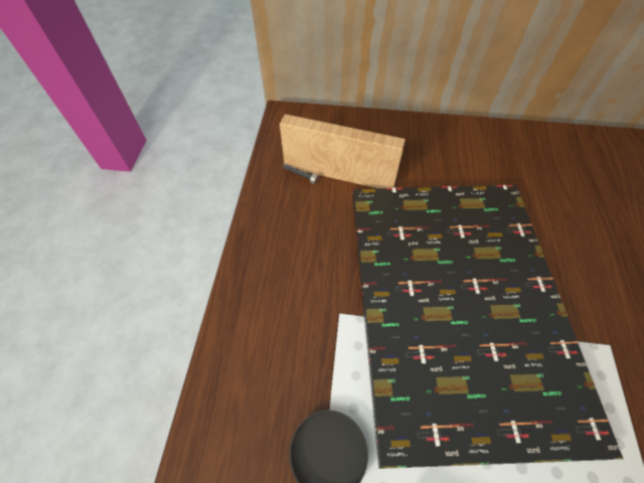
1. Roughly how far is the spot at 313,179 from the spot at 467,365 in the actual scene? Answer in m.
roughly 0.226 m
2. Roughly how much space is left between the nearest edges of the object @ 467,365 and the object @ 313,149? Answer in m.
roughly 0.005 m
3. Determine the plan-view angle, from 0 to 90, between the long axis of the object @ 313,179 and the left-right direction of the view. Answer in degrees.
roughly 29 deg
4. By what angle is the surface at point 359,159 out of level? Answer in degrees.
roughly 90 deg
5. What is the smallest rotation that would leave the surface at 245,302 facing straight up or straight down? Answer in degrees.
roughly 0 deg
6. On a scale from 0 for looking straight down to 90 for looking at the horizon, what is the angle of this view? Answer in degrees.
roughly 32 deg
